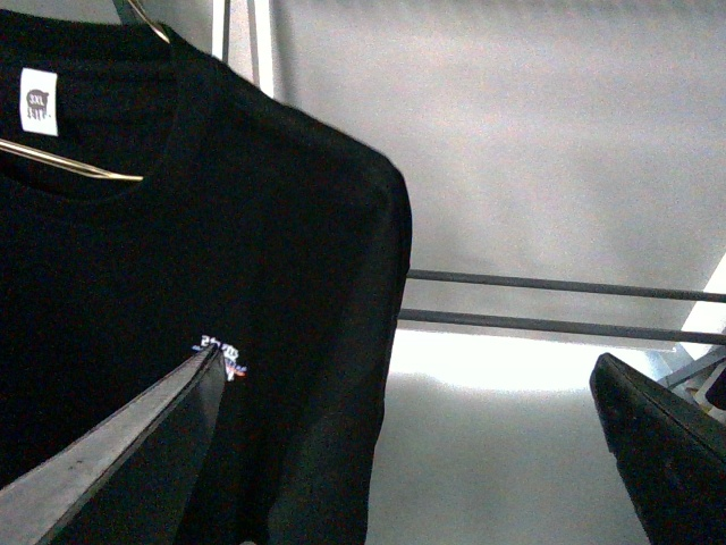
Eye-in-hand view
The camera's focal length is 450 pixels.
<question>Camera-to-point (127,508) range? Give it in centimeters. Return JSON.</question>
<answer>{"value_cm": 6.8}</answer>
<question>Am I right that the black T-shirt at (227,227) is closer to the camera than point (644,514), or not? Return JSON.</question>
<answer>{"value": false}</answer>
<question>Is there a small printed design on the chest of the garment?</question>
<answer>Yes, there is.</answer>
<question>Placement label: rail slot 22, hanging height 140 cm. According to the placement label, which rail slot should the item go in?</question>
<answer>Rail slot 22</answer>
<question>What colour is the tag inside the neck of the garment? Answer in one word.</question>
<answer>White</answer>
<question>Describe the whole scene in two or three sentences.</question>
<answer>A black T-shirt hangs on a metal hanger at the left of the view, with a size tag showing inside its neck and a small design on its chest. Behind it are plain grey panels and two dark horizontal bars. Two dark gripper fingers reach in from the lower left and lower right edges.</answer>
